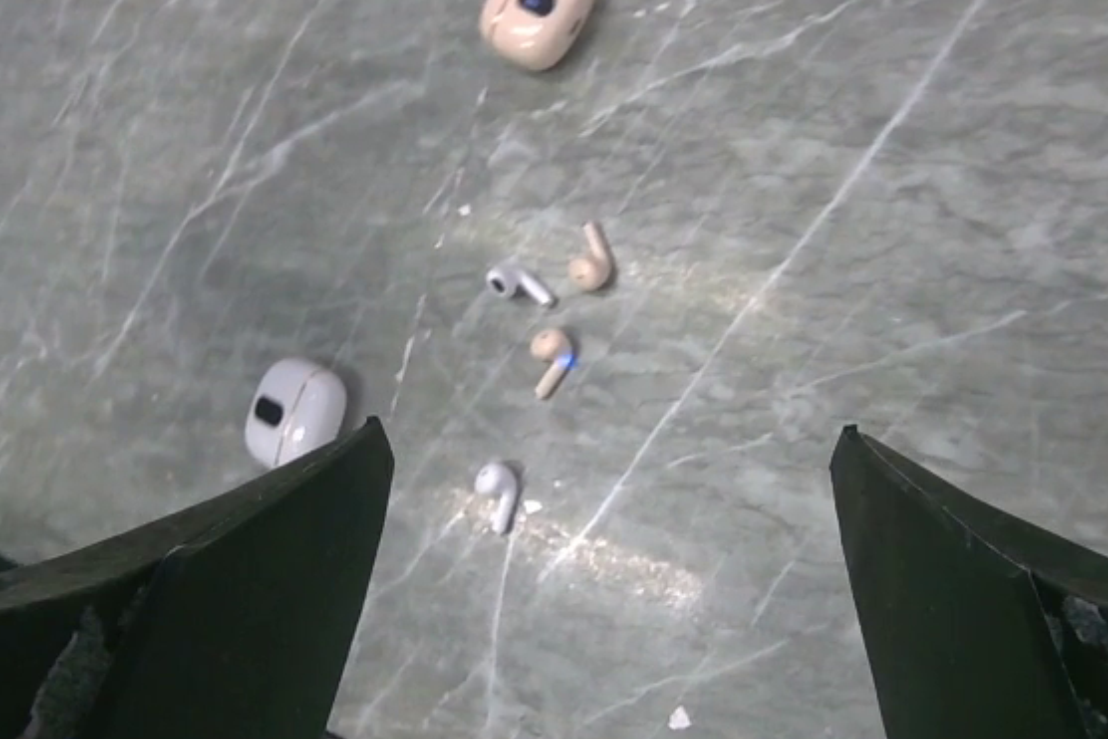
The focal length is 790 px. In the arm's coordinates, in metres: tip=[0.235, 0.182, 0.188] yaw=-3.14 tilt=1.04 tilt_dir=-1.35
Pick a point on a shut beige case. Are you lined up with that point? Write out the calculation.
Shut beige case: at (537, 6)
Where the gripper would land if lowered vertically: (779, 450)
Gap right in the image ≈ -0.098 m
Gap up in the image ≈ 0.194 m
Image right, in the arm's axes = (cos(yaw), sin(yaw)) = (cos(-3.14), sin(-3.14)) = (-1.000, -0.002)
Image up, in the arm's axes = (-sin(yaw), cos(yaw)) = (0.002, -1.000)
Move = gap right · image right + gap up · image up = -0.098 · (-1.000, -0.002) + 0.194 · (0.002, -1.000) = (0.098, -0.194) m
New position = tip + move = (0.235, 0.182) + (0.098, -0.194) = (0.333, -0.012) m
Distance to move = √(0.098² + (-0.194)²) = 0.217 m
Lined up (within 0.02 m)? 0.217 ≥ 0.02, so no
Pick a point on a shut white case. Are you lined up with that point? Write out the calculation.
Shut white case: at (295, 411)
Where the gripper would land if lowered vertically: (779, 450)
Gap right in the image ≈ -0.218 m
Gap up in the image ≈ 0.017 m
Image right, in the arm's axes = (cos(yaw), sin(yaw)) = (cos(-3.14), sin(-3.14)) = (-1.000, -0.002)
Image up, in the arm's axes = (-sin(yaw), cos(yaw)) = (0.002, -1.000)
Move = gap right · image right + gap up · image up = -0.218 · (-1.000, -0.002) + 0.017 · (0.002, -1.000) = (0.218, -0.017) m
New position = tip + move = (0.235, 0.182) + (0.218, -0.017) = (0.453, 0.165) m
Distance to move = √(0.218² + (-0.017)²) = 0.219 m
Lined up (within 0.02 m)? 0.219 ≥ 0.02, so no
